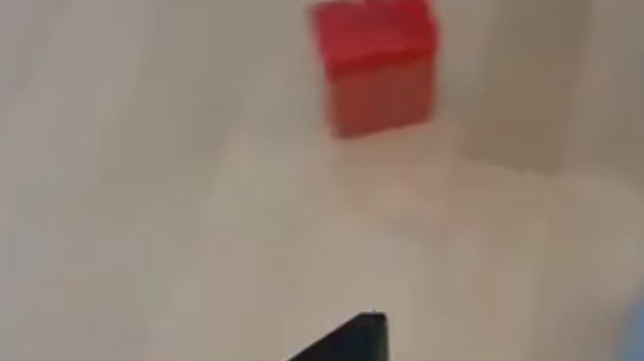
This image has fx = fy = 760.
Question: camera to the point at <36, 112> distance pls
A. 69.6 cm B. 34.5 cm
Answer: B

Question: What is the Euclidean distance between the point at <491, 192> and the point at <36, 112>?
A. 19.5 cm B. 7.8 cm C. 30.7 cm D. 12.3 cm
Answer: A

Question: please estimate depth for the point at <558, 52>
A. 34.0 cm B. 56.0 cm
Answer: A

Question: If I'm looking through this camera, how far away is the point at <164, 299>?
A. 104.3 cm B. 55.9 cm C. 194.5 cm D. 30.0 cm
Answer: D

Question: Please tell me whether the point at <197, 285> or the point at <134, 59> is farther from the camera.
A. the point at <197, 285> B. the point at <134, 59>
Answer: B

